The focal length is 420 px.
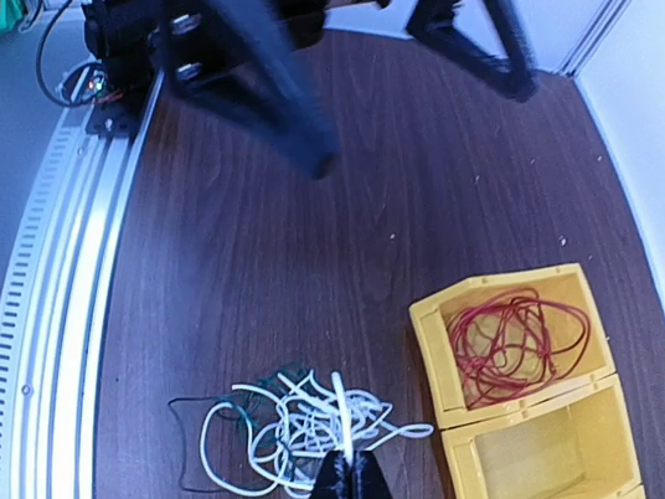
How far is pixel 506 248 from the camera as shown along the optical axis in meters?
0.470

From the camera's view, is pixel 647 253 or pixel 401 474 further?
pixel 647 253

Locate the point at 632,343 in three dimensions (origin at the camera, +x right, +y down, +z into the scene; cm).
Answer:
(39.0, 12.4, 44.3)

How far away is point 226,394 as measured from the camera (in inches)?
13.92

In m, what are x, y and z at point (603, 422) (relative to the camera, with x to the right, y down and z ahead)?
(0.272, 0.176, 0.339)

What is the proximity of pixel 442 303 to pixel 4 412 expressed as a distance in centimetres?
43.4

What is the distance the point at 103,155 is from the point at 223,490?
382mm

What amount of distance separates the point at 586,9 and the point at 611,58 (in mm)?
103

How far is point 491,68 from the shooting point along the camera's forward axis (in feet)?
0.513

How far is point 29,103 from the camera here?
449 mm

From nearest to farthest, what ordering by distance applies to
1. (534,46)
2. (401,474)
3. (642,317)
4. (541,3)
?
(401,474) < (642,317) < (541,3) < (534,46)

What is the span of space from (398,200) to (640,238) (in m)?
0.402

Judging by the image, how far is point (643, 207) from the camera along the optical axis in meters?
0.552

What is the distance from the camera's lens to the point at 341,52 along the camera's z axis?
1.884ft

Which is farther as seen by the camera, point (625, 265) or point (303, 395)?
point (625, 265)

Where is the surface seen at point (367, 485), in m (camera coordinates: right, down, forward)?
(0.007, 0.047, 0.074)

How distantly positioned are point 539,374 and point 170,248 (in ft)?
1.332

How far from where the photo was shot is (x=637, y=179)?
56.7cm

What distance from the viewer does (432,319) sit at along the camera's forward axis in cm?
37.2

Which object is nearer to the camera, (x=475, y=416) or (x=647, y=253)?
(x=475, y=416)

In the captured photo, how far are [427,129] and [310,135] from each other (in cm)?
45.9

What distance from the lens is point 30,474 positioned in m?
0.280

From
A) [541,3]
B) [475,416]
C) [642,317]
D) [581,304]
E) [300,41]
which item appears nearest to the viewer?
[300,41]
